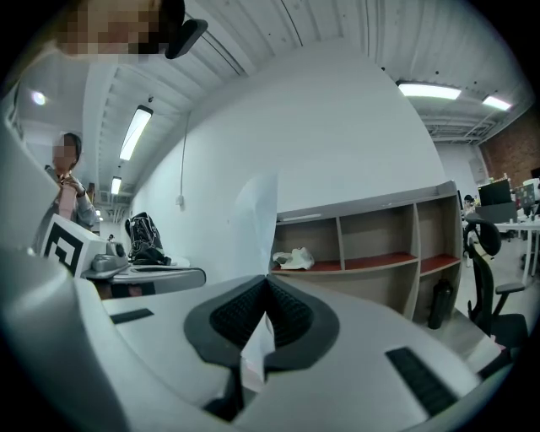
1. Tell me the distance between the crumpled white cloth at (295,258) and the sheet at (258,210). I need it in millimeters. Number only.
443
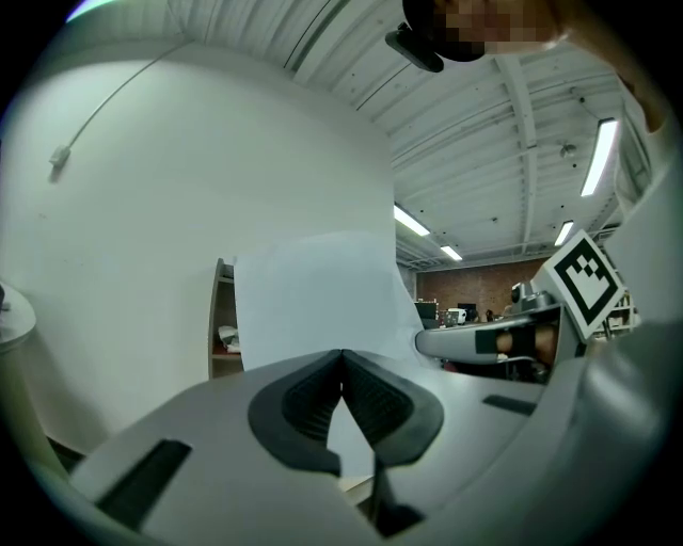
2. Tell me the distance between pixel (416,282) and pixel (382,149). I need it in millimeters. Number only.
4684
